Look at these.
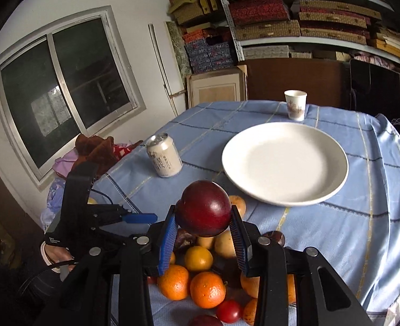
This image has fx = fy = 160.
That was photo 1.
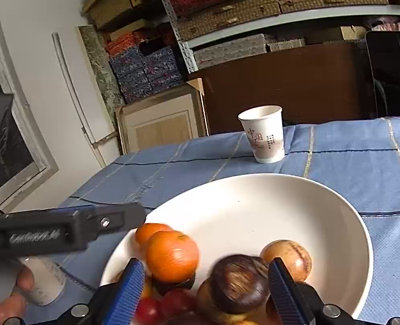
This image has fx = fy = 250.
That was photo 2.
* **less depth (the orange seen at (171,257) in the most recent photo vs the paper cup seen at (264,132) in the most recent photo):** The orange
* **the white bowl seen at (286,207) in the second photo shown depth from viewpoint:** 11 inches
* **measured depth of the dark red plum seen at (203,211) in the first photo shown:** 4 inches
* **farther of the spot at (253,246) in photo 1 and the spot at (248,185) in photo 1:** The spot at (248,185) in photo 1
